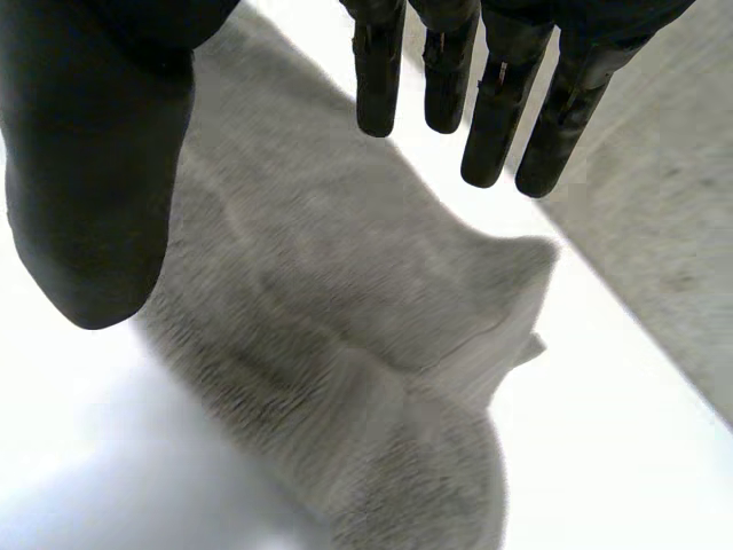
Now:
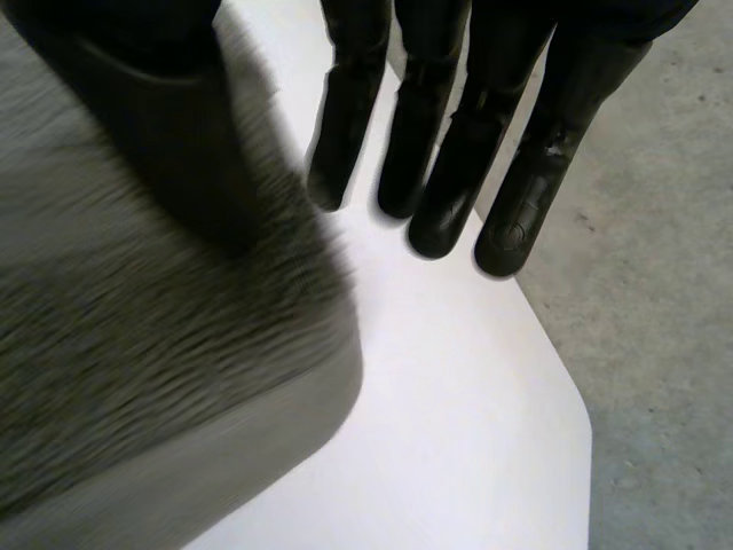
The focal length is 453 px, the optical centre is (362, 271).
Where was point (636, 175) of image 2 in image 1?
out of view
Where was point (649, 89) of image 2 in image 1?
out of view
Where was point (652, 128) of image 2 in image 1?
out of view
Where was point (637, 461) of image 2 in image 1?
out of view
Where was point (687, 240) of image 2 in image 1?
out of view
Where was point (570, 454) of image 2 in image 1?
out of view
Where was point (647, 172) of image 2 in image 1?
out of view
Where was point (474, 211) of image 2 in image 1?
[705, 402]
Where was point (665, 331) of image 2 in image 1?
out of view
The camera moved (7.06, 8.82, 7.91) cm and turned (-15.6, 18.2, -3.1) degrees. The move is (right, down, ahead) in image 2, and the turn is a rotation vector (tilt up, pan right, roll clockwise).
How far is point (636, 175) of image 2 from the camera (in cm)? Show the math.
Match in image 1: out of view, so can't triangulate
Depth by eye ≈ 50.7 cm
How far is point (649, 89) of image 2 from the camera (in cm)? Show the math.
Match in image 1: out of view, so can't triangulate
Depth by eye ≈ 48.2 cm
